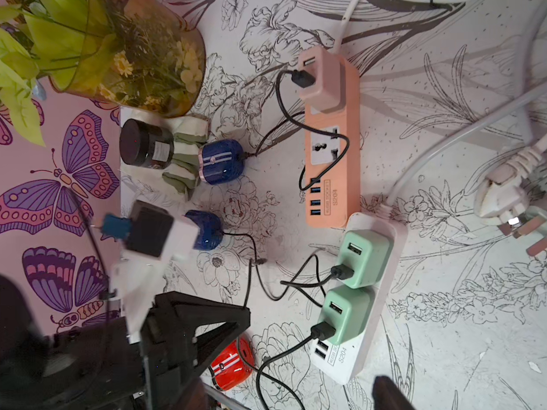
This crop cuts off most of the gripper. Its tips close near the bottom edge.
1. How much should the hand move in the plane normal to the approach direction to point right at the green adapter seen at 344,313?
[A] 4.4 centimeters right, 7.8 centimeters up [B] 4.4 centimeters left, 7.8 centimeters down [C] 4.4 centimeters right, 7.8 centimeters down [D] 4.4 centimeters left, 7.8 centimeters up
C
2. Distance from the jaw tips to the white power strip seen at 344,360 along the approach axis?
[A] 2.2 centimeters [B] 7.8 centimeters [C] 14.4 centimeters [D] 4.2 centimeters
C
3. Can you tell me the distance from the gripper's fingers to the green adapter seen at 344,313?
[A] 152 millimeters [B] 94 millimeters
A
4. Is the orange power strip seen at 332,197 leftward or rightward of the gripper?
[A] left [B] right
B
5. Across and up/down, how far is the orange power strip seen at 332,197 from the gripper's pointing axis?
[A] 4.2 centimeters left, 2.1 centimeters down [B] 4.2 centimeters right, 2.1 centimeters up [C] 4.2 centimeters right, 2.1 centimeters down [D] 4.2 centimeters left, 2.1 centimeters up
C
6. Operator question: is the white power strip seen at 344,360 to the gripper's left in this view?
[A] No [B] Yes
A
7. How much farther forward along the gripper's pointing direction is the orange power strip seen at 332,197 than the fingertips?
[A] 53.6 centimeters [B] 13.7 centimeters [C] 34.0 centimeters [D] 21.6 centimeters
D
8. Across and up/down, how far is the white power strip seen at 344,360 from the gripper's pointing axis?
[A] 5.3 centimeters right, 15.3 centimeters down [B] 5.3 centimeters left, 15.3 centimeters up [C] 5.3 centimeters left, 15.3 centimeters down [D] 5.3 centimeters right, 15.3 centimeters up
A
